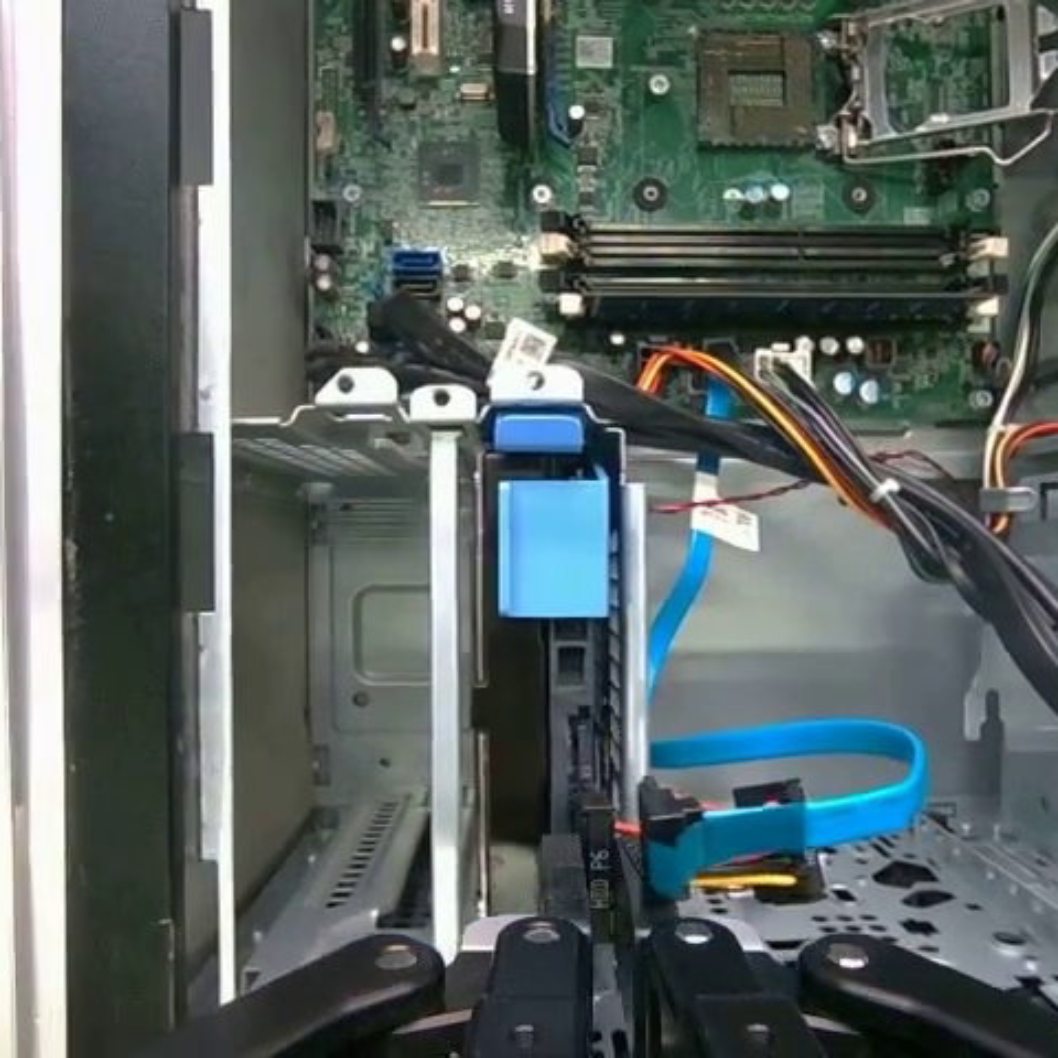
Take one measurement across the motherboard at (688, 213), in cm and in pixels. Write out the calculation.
True size ≈ 24.2 cm
Opposite edges: (311, 213), (995, 213)
Size in pixels = 995 - 311 = 684 px
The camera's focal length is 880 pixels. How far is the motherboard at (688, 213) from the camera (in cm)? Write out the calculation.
Distance = focal length × true size / size in pixels = 880 × 24.2 / 684 = 31.1 cm
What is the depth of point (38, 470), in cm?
32.1
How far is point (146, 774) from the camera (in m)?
0.148
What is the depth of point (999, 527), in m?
0.283
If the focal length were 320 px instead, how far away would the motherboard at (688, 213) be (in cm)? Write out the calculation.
Distance = focal length × true size / size in pixels = 320 × 24.2 / 684 = 11.3 cm
